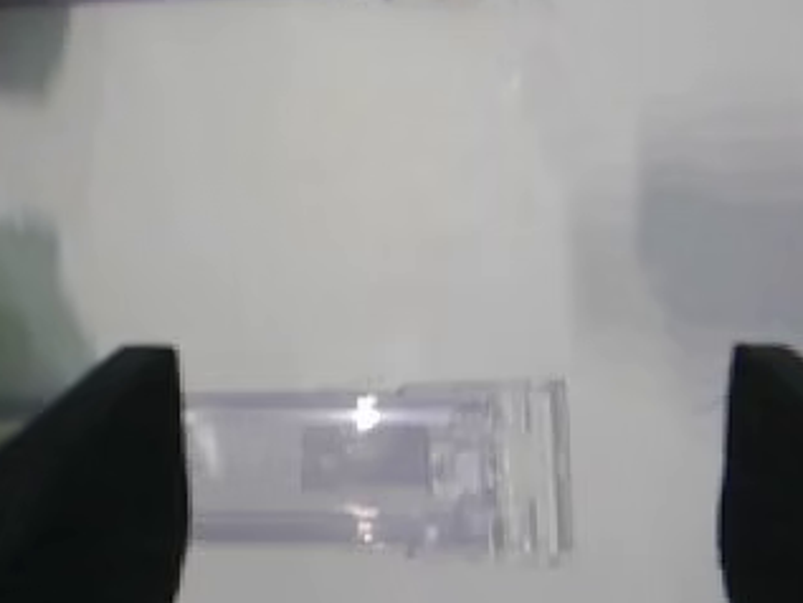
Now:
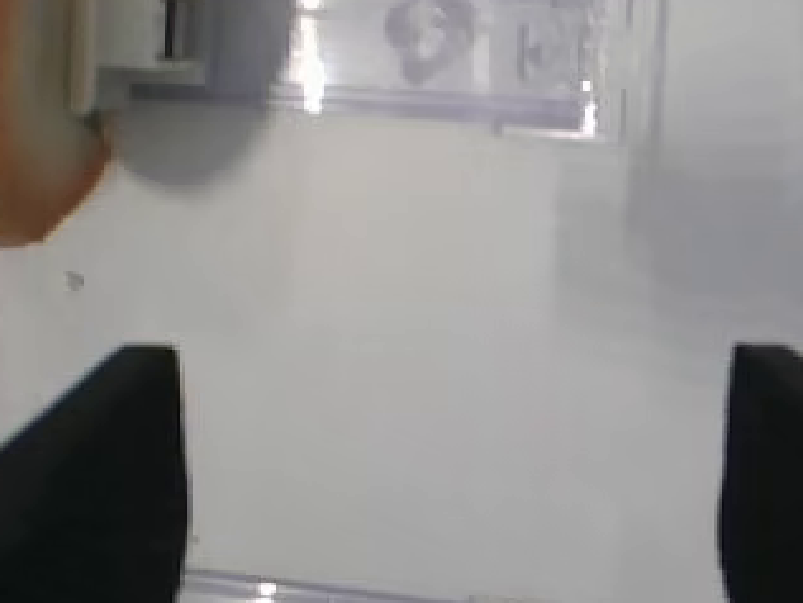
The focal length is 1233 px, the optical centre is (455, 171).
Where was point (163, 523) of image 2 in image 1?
on the gripper
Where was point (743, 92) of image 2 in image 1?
out of view
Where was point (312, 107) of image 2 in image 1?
out of view
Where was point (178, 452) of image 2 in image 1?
on the gripper
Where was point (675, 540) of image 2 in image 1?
out of view
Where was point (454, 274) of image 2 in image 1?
out of view
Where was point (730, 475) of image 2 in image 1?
on the gripper
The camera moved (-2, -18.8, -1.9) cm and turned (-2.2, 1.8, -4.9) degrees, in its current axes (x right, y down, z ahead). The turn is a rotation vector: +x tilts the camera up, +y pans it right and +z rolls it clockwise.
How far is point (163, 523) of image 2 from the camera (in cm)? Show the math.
Match in image 1: it moves with the camera, so can't triangulate
Depth by eye ≈ 11.4 cm
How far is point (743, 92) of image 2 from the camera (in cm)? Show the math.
Match in image 1: out of view, so can't triangulate
Depth by eye ≈ 27.7 cm
